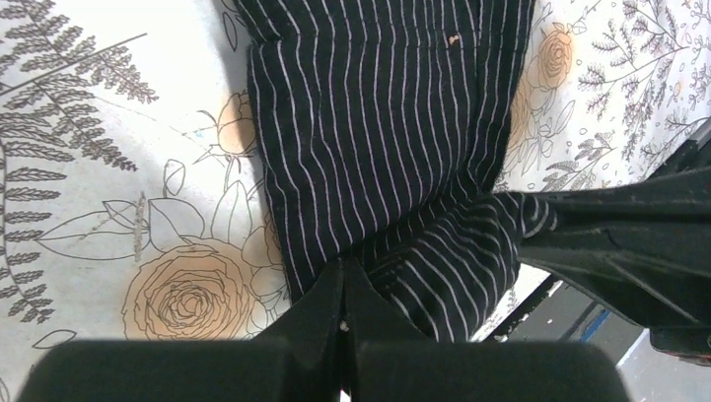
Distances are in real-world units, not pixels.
Operator: How far is it from the point at (405, 323) over to the point at (310, 167)?
Robot: 6.5 cm
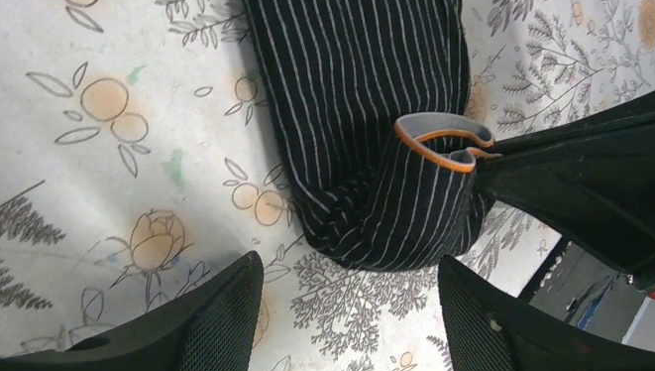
Operator: How far is it from the point at (196, 177) over to the point at (272, 12)?
Robot: 6.1 cm
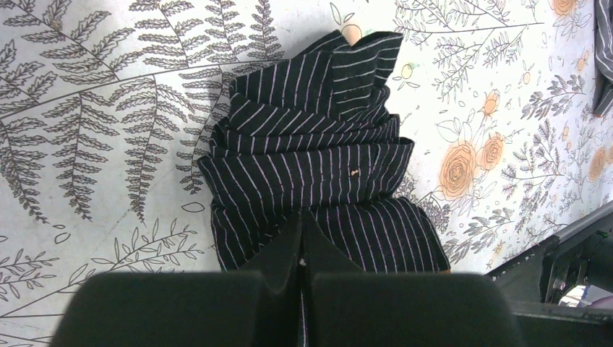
Operator: How far is it from the point at (536, 322) over to the point at (511, 215)?
Robot: 18.1 cm
